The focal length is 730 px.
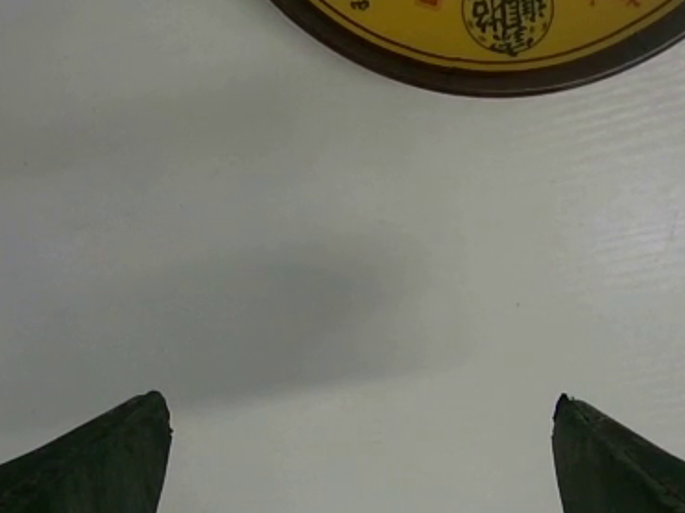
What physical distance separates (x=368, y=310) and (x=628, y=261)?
80 millimetres

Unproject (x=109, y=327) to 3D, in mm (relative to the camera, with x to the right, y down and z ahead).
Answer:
(-71, 22, 227)

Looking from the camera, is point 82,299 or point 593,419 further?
point 82,299

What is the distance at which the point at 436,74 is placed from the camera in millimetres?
181

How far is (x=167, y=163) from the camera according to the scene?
0.205 meters

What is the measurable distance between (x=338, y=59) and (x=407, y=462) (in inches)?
5.35

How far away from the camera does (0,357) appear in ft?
0.763

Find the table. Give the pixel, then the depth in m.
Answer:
(349, 250), 0.214 m

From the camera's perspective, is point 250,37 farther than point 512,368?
No

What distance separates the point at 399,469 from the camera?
0.248 m

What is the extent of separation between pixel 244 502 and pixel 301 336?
0.243 feet

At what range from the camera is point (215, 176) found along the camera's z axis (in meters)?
0.206

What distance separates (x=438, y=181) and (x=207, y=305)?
0.259 ft

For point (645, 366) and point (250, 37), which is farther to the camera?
point (645, 366)

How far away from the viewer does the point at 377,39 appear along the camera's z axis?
17.8cm

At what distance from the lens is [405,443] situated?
0.243 meters

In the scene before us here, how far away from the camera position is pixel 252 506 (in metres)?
0.257

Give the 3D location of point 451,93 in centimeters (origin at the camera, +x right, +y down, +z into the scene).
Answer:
(2.7, -4.0, 18.1)
